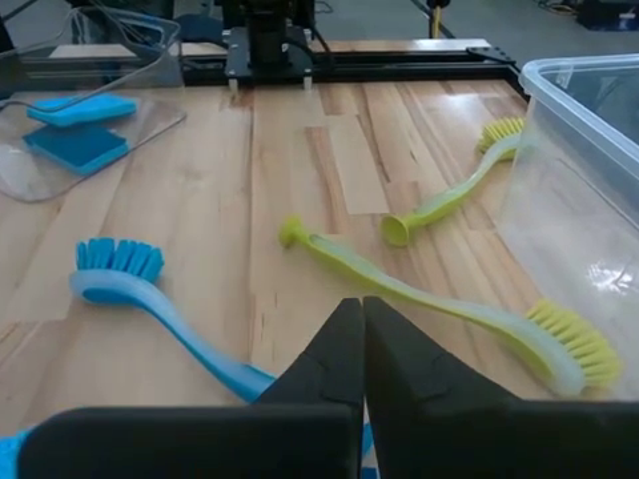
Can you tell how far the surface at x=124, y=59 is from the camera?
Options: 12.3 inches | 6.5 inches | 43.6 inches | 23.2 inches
23.2 inches
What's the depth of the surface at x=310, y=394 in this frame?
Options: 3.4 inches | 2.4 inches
2.4 inches
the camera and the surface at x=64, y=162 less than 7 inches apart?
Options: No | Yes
No
